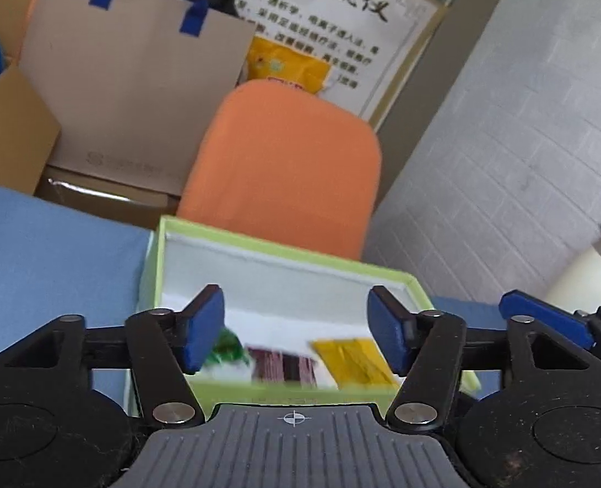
Am I right that the yellow packet at [355, 362] is closer to the camera than the orange chair at [291, 166], or not?
yep
How far does the camera sit from the dark red striped packet at [286, 365]?
382 mm
depth from camera for the light green box at [286, 253]
390 mm
How far does the green snack packet at [231, 351] lie from the point of view of this shot?
355 mm
Report the depth value at the point at [187, 272].
375 mm
Report the depth value at the point at [405, 26].
937 mm
The point at [536, 264] is it farther from camera than the point at [478, 323]?
yep
Is the point at [163, 65] more than 400 mm from where the picture was taken?
yep
